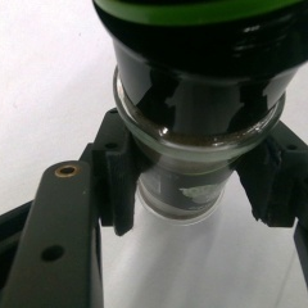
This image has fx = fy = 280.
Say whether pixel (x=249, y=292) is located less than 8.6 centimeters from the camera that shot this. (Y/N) N.
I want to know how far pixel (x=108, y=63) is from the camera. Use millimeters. Looks like 206 millimeters.
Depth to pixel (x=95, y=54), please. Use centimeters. 21.0 centimeters from the camera.
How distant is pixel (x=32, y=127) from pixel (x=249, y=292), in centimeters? Best guess: 15.8 centimeters.
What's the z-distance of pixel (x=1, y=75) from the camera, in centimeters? I'd say 20.3 centimeters.
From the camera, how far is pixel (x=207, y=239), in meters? Its depth is about 0.146 meters.
